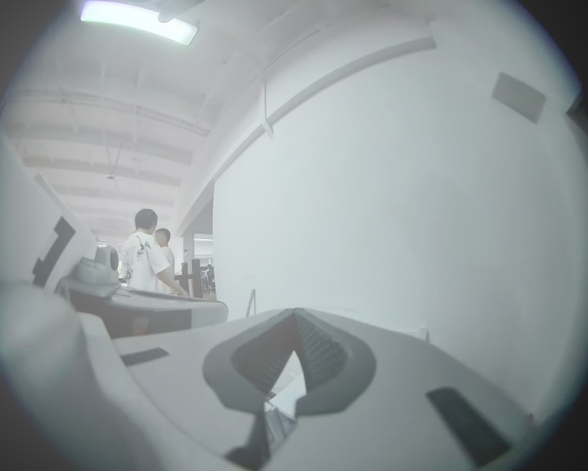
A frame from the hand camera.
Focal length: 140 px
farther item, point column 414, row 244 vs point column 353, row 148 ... Point column 353, row 148.
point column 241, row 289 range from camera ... 101.7 cm.
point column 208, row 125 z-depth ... 182.6 cm.
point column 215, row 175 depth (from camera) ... 144.2 cm.
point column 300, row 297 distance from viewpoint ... 66.9 cm.
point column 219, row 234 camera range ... 133.9 cm.
